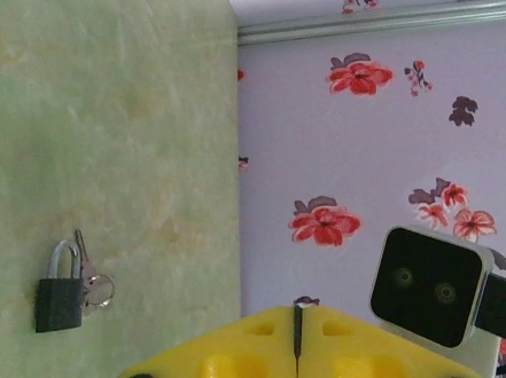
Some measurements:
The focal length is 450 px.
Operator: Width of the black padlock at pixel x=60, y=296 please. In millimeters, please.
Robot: 25mm
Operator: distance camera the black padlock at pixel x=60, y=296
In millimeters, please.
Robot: 249mm
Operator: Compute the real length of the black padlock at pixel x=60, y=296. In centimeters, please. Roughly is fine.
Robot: 5cm
